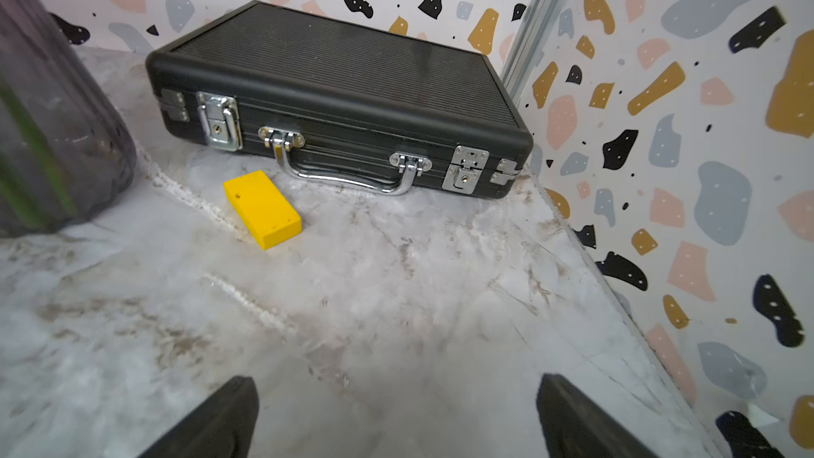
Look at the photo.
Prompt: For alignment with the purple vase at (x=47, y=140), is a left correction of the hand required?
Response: Yep.

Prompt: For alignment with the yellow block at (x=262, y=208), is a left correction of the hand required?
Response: Yep.

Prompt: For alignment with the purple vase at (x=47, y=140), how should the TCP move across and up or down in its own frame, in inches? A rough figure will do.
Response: You'd move 7 in to the left and 2 in up.

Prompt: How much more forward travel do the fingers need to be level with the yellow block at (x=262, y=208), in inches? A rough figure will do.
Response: The yellow block at (x=262, y=208): 5 in.

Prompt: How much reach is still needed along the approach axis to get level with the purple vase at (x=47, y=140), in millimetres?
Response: Around 90 mm to go.

